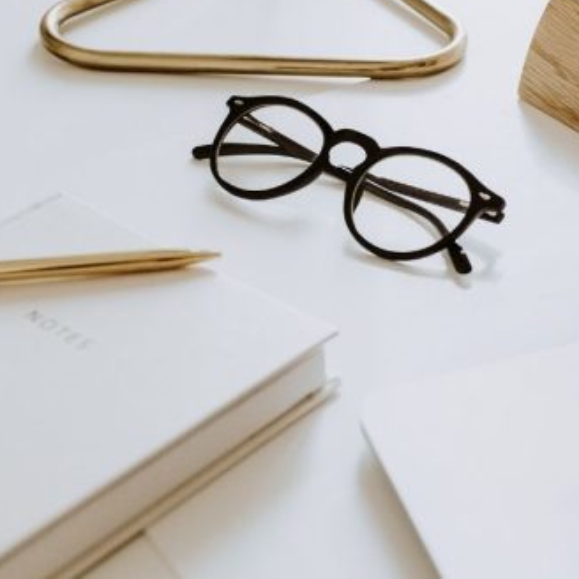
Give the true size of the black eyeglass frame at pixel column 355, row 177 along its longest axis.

129mm

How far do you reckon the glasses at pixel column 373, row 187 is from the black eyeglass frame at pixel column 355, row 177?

19mm

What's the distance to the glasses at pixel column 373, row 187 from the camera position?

843mm

